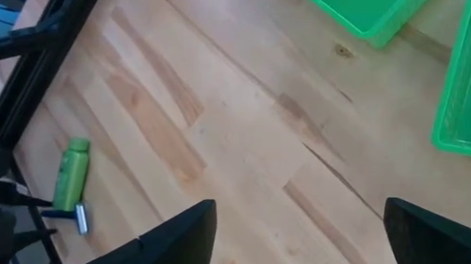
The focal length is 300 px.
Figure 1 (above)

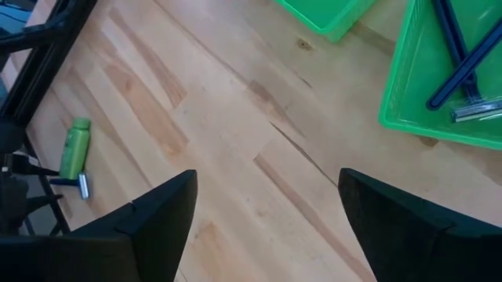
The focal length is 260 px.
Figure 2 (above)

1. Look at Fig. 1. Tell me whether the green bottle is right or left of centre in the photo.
left
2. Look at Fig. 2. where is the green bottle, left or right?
left
